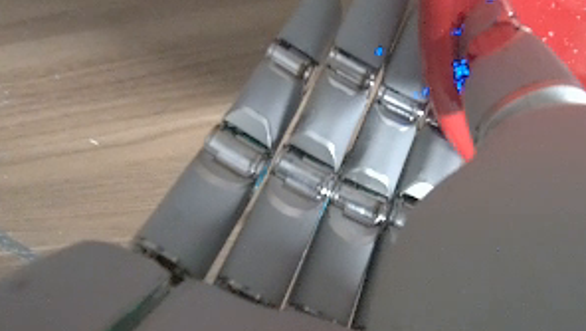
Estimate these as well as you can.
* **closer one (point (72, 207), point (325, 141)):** point (325, 141)
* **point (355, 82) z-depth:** 4.5 inches
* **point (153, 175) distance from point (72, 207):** 2.9 inches
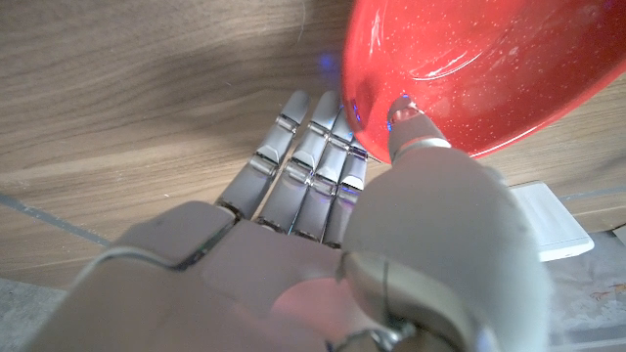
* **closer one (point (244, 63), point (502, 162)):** point (244, 63)
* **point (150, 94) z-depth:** 6.0 inches
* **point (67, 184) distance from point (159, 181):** 3.2 inches
